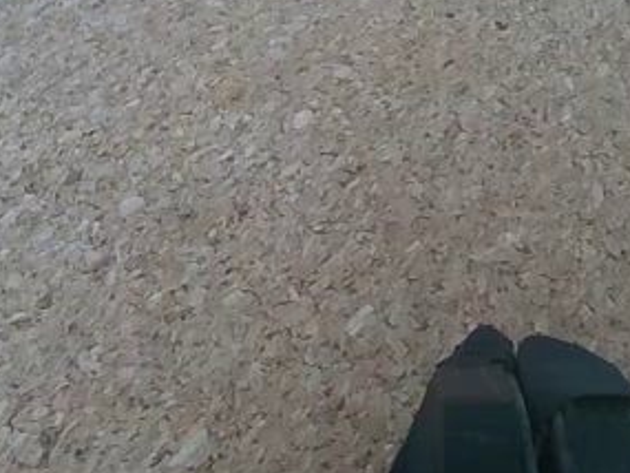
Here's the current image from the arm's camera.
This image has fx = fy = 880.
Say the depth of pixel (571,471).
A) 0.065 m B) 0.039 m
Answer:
A)
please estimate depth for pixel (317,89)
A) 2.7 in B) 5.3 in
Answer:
B)
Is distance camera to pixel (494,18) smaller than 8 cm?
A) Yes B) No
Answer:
B)
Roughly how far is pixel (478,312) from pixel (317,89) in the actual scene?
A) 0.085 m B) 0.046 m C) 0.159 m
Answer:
B)
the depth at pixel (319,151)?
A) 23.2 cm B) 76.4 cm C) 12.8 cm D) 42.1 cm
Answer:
C)
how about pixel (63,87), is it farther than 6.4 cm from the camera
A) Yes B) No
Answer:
A)
